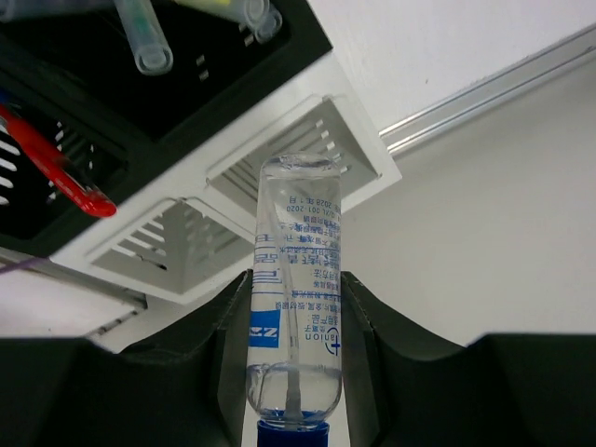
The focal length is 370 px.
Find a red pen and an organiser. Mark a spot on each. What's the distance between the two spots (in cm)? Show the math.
Red pen: pixel (56, 171), depth ~ 16.5 cm
Organiser: pixel (140, 102), depth ~ 15.7 cm
Gap across the image ~ 5.1 cm
Depth gap = 16.5 - 15.7 = 0.8 cm
Distance = sqrt(gap across the image**2 + depth gap**2) = sqrt(5.1**2 + 0.8**2) = 5.2 cm
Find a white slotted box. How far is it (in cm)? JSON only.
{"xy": [233, 200], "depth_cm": 20.9}
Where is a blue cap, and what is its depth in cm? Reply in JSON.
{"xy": [293, 434], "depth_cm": 10.1}
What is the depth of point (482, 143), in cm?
46.3
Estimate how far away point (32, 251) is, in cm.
19.4
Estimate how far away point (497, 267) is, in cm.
39.4
